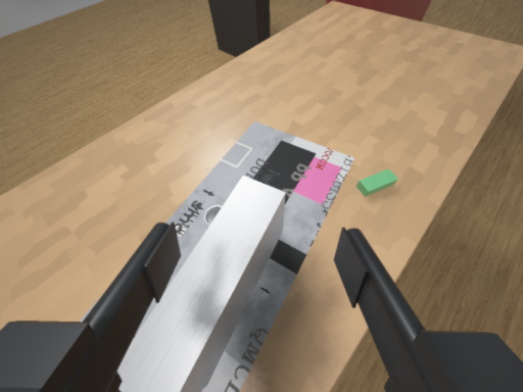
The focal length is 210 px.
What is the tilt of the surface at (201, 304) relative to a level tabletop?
about 0°
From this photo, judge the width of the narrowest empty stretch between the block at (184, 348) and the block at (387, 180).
about 14.8 centimetres
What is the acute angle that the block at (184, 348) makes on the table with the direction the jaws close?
about 64°
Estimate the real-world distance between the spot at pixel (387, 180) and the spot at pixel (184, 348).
about 35.1 centimetres
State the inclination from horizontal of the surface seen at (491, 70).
about 0°
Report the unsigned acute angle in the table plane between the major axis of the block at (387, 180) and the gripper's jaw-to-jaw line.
about 24°
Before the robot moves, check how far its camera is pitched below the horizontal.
about 59°
